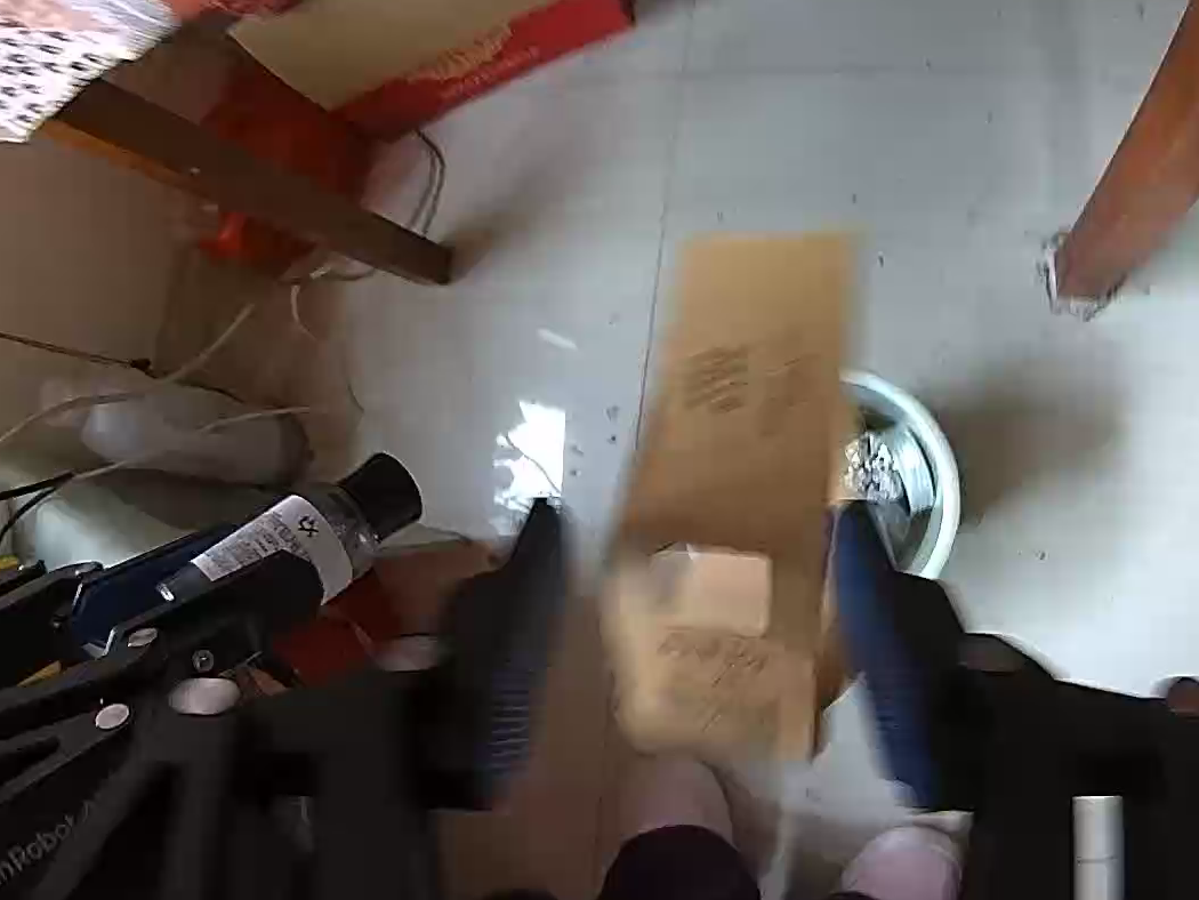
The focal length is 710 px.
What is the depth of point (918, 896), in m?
0.432
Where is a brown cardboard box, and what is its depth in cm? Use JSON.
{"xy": [721, 455], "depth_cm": 12.6}
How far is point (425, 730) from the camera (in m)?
0.068
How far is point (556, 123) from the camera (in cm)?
72.9
